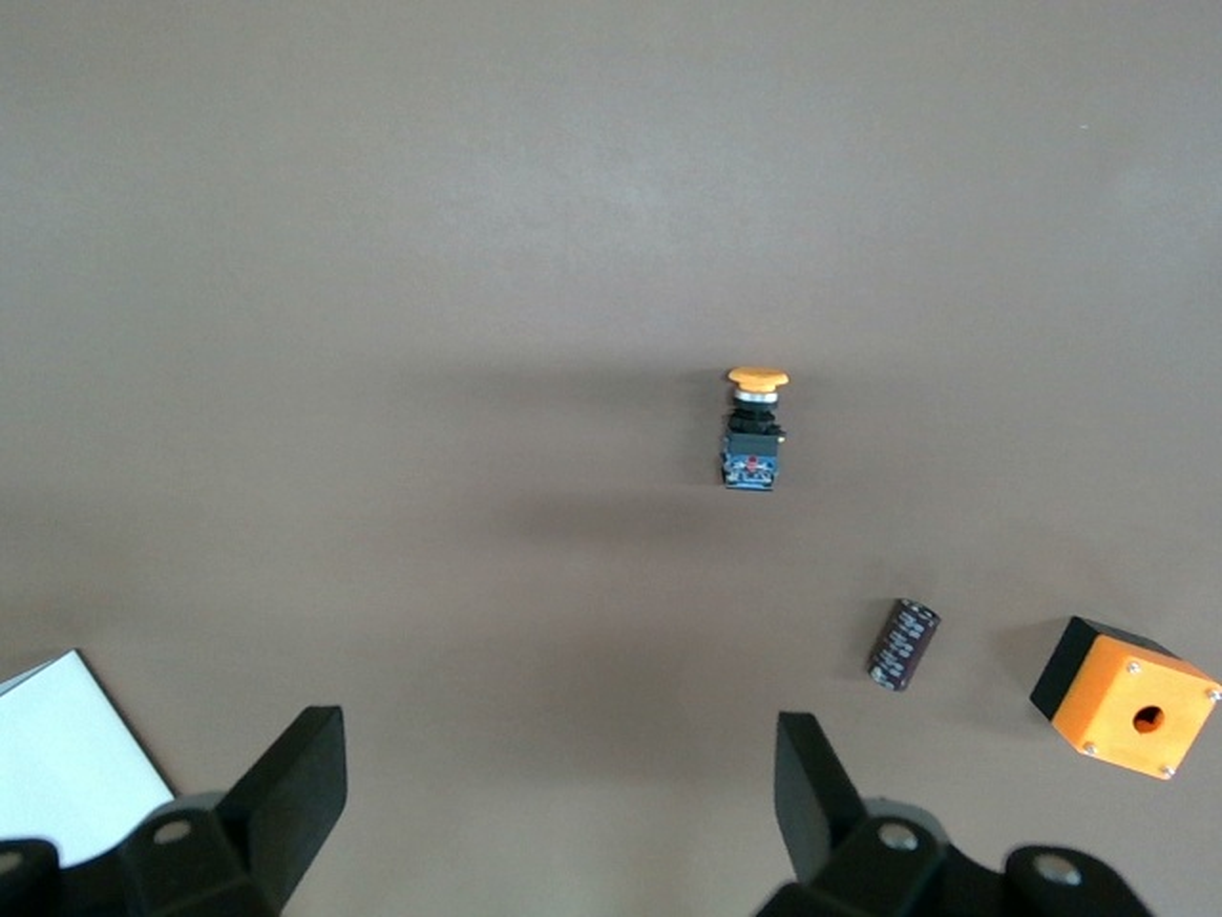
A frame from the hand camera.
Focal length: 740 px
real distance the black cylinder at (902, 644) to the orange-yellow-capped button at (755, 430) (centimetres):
20
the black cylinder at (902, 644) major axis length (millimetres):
65
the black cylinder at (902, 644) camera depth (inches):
21
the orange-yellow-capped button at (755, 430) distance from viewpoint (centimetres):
49
